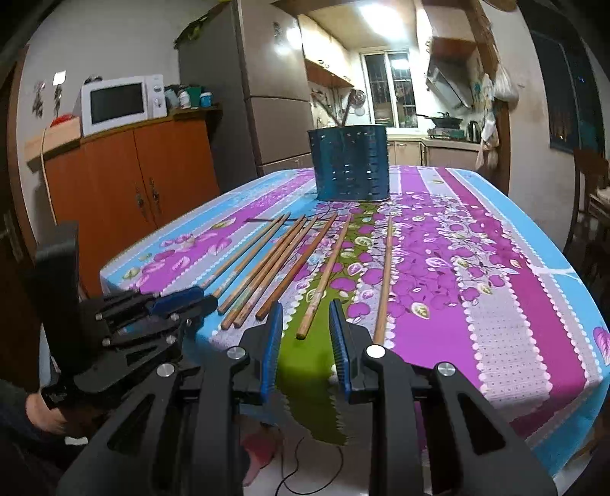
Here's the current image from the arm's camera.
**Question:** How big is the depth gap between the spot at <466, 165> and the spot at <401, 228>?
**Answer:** 1.048 meters.

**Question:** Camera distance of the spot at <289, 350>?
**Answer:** 0.153 meters.

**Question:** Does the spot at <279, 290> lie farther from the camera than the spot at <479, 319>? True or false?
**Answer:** True.

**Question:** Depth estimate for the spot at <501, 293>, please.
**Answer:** 0.154 meters.

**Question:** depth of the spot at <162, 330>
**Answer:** 0.136 meters.

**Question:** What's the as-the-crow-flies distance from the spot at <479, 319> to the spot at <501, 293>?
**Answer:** 0.047 meters.

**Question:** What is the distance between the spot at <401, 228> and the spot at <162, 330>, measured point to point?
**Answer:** 0.293 meters.

